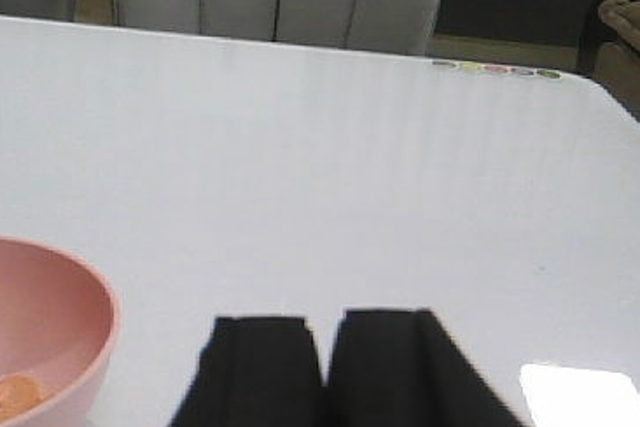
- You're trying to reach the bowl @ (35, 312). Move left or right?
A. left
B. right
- A.
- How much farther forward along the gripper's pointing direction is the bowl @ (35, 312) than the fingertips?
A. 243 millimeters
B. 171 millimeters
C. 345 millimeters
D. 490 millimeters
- A.
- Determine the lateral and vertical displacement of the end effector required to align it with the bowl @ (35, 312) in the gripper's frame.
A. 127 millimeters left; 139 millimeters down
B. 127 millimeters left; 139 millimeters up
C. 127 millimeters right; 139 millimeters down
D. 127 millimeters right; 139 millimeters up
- A.
